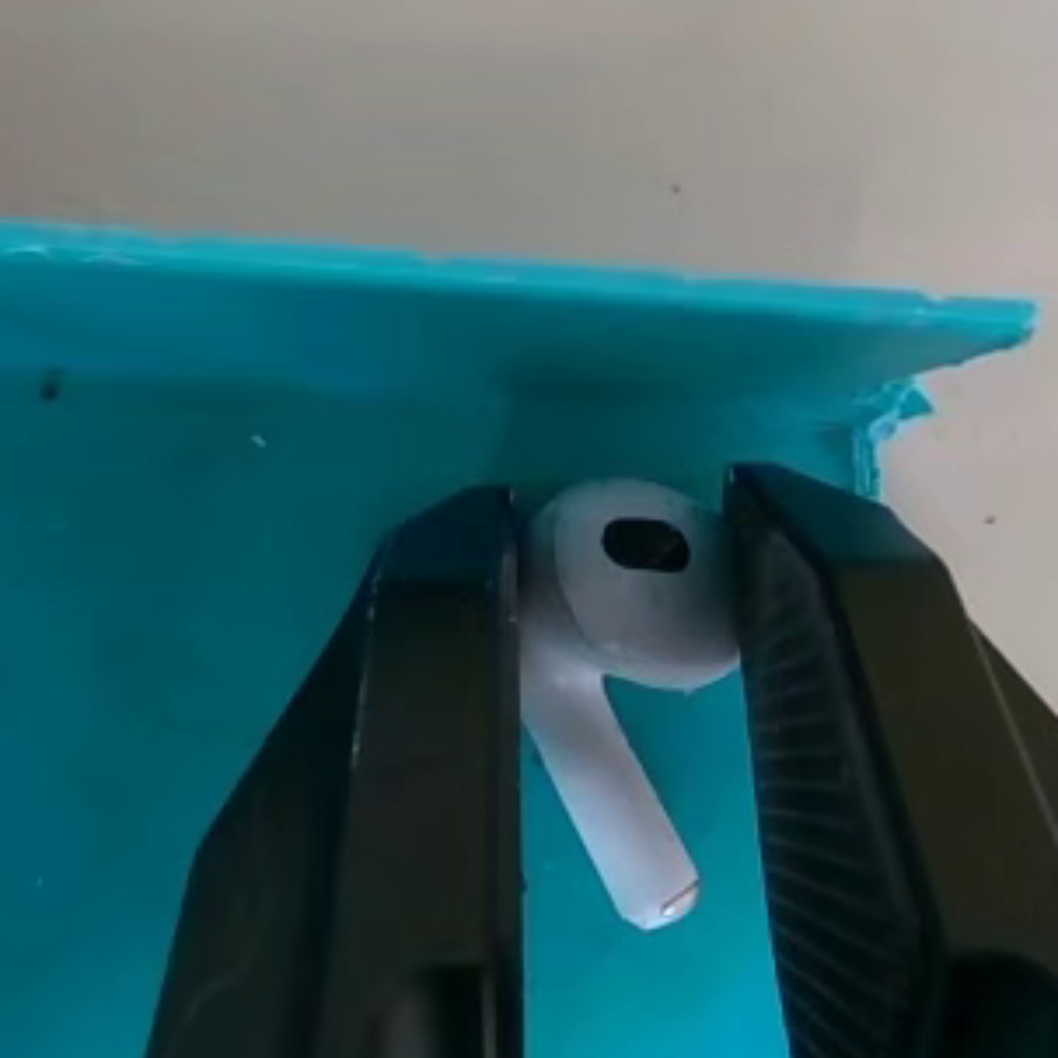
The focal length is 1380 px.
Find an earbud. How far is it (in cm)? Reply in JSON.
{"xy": [630, 605], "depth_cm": 9.4}
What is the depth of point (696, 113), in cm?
12.4
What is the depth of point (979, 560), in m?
0.12
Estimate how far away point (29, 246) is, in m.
0.07
